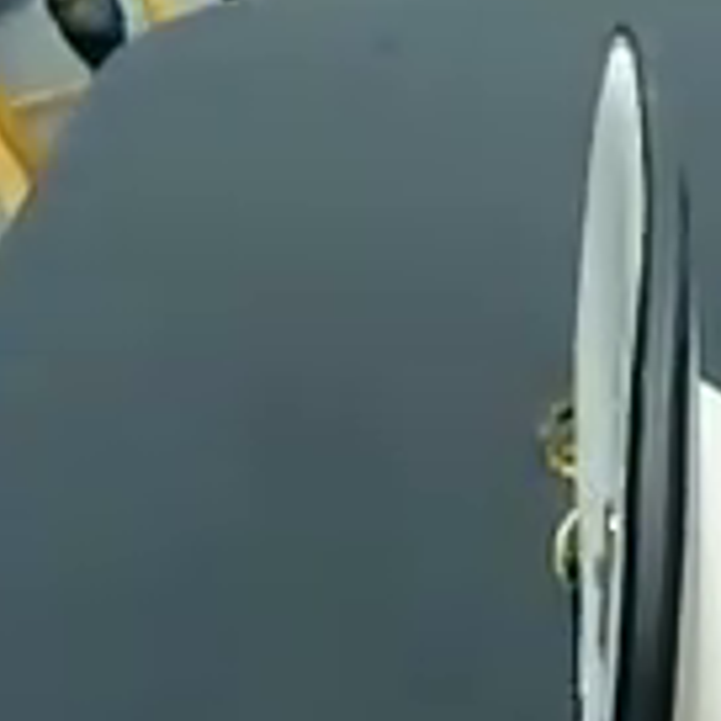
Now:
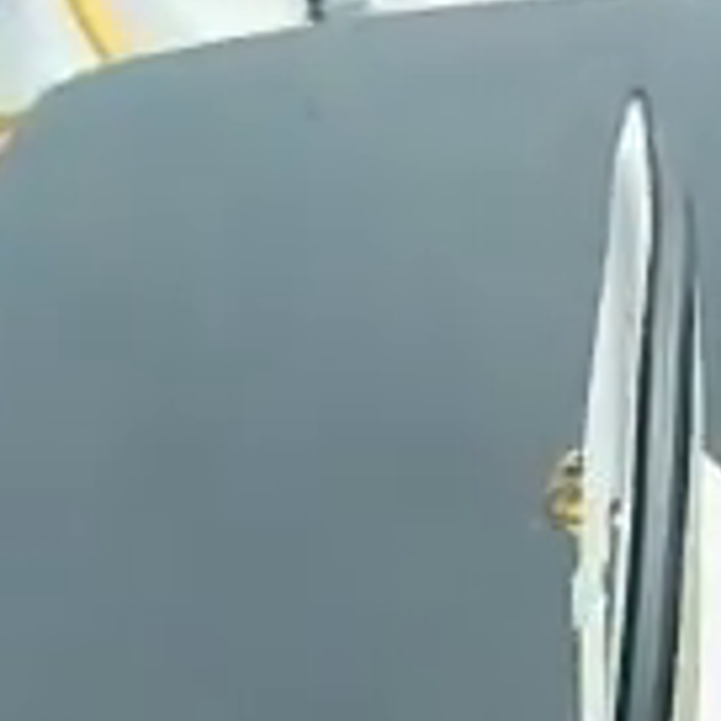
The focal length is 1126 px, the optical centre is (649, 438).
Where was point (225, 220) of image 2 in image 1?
[322, 151]
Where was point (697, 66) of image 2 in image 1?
out of view
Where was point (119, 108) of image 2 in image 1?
[197, 54]
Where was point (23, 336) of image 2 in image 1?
[118, 286]
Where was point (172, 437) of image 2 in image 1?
[288, 372]
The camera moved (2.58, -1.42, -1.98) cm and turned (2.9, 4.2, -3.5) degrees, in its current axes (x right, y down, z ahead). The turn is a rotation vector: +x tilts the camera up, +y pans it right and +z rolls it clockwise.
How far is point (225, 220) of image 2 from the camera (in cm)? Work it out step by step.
In image 1: (322, 151)
Lens distortion: too large to triangulate
Estimated depth ≈ 54.9 cm
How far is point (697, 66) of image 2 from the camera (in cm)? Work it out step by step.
In image 1: out of view, so can't triangulate
Estimated depth ≈ 60.4 cm
